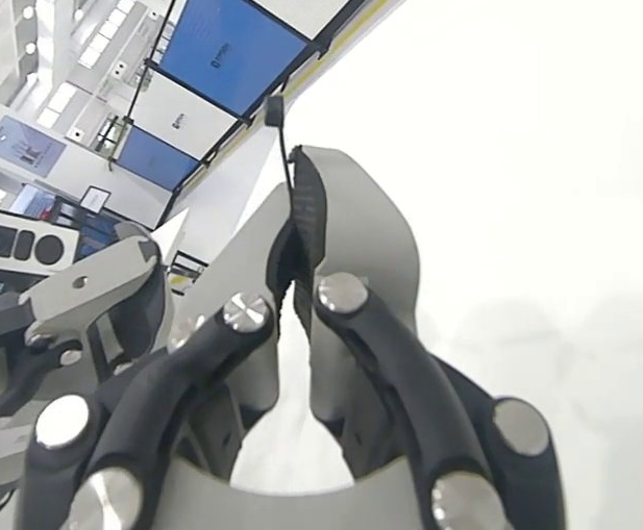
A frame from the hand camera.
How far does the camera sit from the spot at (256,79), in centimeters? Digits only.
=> 350.4
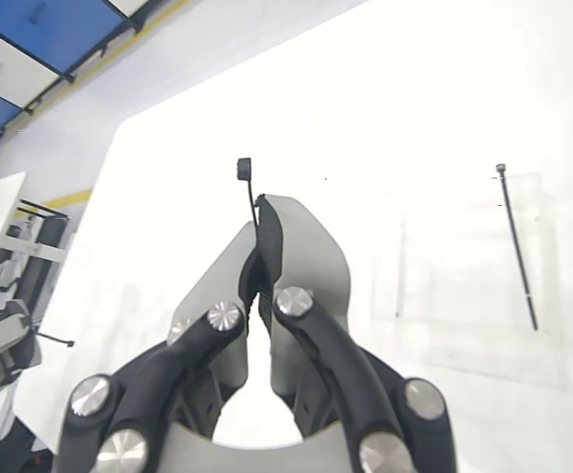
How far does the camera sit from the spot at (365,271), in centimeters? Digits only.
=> 28.6
